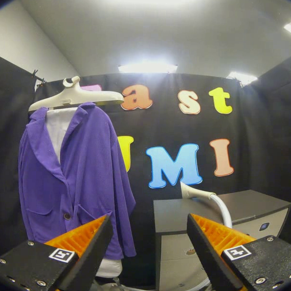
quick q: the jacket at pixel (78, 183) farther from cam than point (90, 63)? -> no
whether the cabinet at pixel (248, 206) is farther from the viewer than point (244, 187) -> no
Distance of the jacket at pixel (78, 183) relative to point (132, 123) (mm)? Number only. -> 736
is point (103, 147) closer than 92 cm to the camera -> yes
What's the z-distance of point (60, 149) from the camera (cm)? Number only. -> 41.5
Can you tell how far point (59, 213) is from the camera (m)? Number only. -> 0.363
